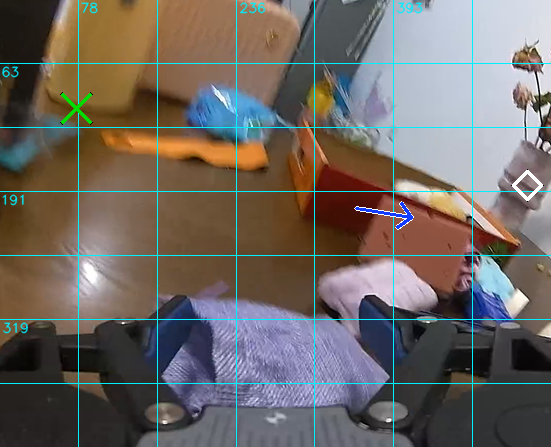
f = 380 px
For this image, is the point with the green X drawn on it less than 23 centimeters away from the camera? no
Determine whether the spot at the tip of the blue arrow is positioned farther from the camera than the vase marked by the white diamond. no
